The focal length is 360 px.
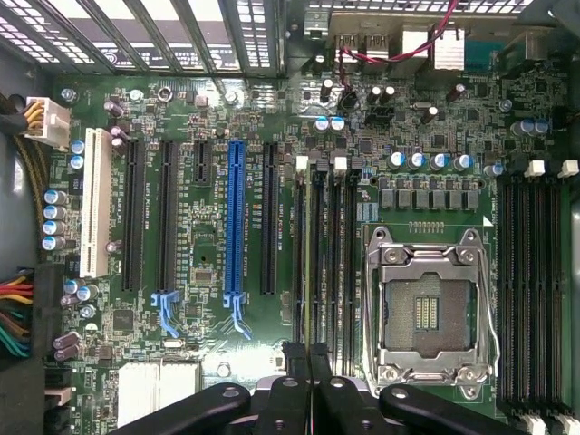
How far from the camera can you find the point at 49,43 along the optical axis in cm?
18.6

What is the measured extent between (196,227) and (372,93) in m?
0.132

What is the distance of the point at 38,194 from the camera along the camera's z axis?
0.211m

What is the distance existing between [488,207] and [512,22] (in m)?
0.104

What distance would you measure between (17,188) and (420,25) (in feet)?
0.800

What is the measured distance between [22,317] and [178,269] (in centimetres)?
8.4

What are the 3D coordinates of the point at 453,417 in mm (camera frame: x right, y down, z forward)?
(44, 52, 95)

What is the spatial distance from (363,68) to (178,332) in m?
0.195

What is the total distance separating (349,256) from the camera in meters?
0.216

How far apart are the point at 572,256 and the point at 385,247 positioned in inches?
4.64

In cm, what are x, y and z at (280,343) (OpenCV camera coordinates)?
(-0.5, 7.4, 21.5)

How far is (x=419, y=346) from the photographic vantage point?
0.698ft

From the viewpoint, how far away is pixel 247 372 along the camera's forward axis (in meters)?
0.214

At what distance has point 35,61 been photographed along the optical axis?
0.672ft

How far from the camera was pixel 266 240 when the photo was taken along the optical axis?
21.6 centimetres

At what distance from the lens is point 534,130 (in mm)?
217

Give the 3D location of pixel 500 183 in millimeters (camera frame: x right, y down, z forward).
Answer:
(130, -23, 217)

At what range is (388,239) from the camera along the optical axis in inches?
8.54
